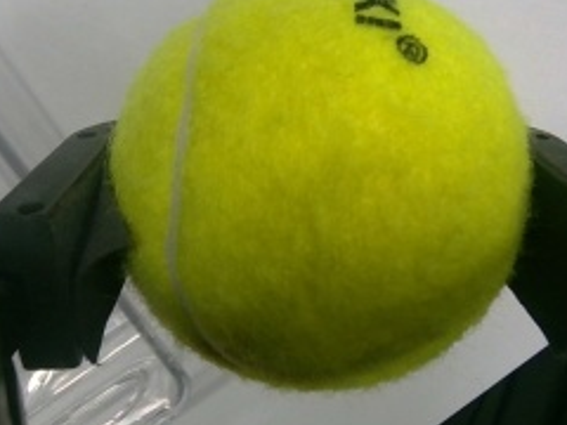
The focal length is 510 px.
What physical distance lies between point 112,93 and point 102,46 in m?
0.019

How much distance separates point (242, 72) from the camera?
61mm

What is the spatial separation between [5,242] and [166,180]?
2.3 cm

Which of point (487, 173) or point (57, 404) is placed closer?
point (487, 173)

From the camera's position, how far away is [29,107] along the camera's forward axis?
20.3 centimetres

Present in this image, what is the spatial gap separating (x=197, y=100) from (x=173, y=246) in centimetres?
1.8

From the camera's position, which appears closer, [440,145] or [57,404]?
[440,145]

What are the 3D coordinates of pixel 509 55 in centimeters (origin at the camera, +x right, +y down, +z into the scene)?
(10.6, -7.4, 23.6)

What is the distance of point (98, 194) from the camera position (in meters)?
0.080

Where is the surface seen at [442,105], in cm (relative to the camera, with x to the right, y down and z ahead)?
(1.9, -1.3, 5.9)

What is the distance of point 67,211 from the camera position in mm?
70

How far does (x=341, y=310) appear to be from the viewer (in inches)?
2.43

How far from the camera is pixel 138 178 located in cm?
6.8

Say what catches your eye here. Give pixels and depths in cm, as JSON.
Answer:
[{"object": "fuzzy yellow-green tennis ball", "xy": [322, 180], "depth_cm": 5.7}]

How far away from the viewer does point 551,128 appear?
9.78 inches

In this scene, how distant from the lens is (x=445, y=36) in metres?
0.064

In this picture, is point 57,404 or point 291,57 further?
point 57,404
